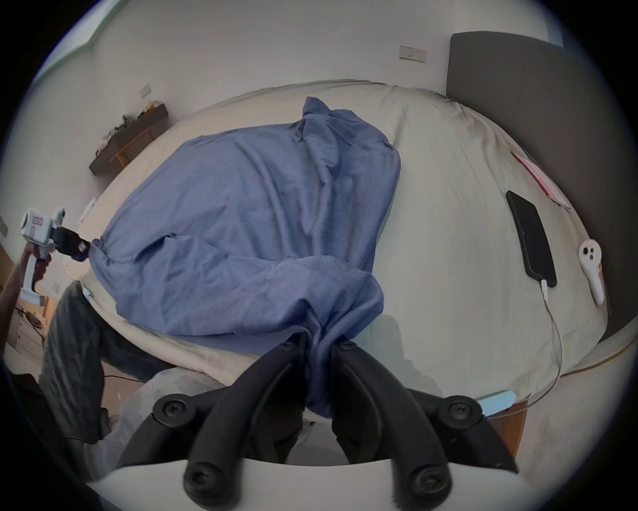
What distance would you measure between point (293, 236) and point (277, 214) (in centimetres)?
3.4

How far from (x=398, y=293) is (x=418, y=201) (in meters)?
0.118

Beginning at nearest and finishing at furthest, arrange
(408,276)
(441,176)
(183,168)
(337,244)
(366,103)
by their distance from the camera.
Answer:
(408,276) < (337,244) < (441,176) < (183,168) < (366,103)

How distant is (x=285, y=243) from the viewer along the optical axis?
178mm

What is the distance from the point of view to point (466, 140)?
0.302m

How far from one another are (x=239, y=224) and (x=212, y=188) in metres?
0.112

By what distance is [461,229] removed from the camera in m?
0.170

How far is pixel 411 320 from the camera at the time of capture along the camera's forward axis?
13.1 centimetres

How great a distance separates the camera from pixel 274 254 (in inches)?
7.06

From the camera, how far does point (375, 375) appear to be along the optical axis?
0.205ft

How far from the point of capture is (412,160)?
0.245 metres

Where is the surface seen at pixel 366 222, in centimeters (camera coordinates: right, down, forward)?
(4.6, -3.3, 17.8)

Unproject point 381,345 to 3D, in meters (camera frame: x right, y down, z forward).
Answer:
(0.046, 0.067, 0.126)

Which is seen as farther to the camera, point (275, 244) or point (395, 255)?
point (275, 244)

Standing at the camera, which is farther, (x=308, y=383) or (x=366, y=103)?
(x=366, y=103)

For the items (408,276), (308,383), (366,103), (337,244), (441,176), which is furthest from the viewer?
(366,103)

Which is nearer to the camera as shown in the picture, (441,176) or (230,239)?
(230,239)

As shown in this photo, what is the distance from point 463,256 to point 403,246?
66mm

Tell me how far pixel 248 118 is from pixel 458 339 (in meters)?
0.707

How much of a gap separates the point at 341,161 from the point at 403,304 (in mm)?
196

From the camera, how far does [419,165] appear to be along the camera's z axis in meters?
0.237

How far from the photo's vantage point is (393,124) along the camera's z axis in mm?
333

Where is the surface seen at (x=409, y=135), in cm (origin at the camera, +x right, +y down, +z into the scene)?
(18.1, -24.0, 30.0)
